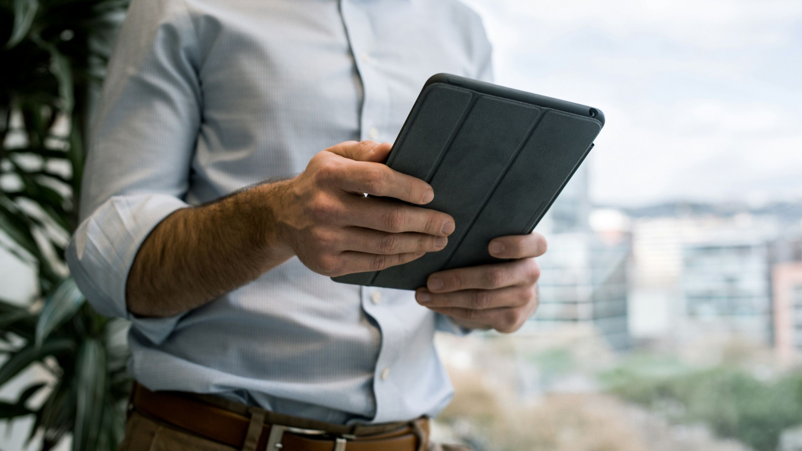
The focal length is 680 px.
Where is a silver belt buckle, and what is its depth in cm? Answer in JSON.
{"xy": [282, 429], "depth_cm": 65.4}
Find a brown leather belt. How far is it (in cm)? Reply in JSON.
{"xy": [270, 434], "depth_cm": 65.0}
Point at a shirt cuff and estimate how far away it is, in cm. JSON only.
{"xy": [118, 253], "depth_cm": 65.7}
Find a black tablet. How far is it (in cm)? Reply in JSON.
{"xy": [484, 165], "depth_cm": 52.6}
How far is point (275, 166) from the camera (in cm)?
71.1
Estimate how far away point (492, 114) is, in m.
0.49
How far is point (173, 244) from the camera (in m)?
0.64
